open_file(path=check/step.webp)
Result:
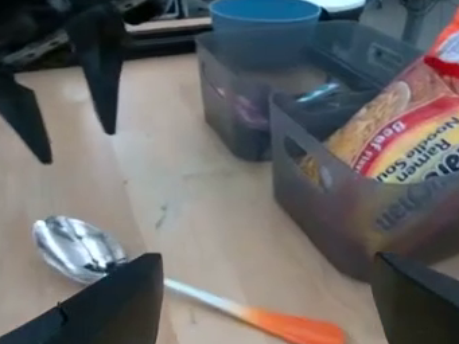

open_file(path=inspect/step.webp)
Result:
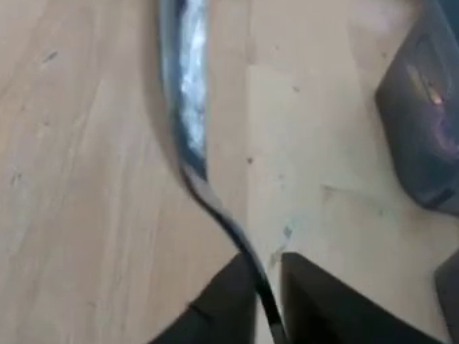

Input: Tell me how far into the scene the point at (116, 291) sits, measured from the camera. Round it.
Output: 19 cm
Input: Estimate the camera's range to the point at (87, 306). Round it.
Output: 18 cm
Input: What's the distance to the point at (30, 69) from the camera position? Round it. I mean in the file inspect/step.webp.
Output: 25 cm
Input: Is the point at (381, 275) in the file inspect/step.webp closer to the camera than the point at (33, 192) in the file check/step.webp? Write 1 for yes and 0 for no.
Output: 1
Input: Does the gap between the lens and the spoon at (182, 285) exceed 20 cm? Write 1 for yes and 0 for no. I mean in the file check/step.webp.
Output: 1
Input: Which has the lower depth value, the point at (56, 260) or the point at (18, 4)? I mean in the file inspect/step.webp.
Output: The point at (56, 260)
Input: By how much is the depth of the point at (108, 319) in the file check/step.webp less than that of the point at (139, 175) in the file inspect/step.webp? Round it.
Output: 16 cm
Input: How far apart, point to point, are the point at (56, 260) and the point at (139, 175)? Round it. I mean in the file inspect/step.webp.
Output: 6 cm
